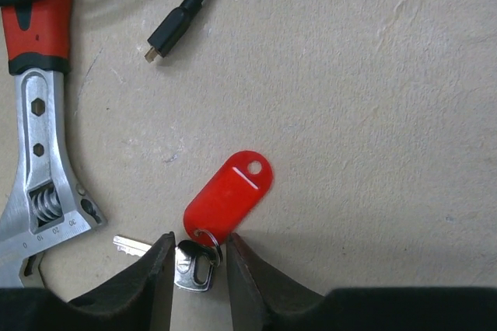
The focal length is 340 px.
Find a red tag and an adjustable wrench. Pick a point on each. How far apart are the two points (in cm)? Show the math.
Red tag: pixel (236, 188), depth ≈ 14.8 cm
Adjustable wrench: pixel (51, 212), depth ≈ 16.0 cm
Difference in the image plane ≈ 8.8 cm
Depth difference = 16.0 - 14.8 = 1.2 cm
Straight-line distance = √(difference in the image plane² + depth difference²) = √(8.8² + 1.2²) = 8.9 cm
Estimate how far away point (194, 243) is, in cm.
15.5
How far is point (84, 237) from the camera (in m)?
0.171
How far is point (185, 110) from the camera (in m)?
0.154
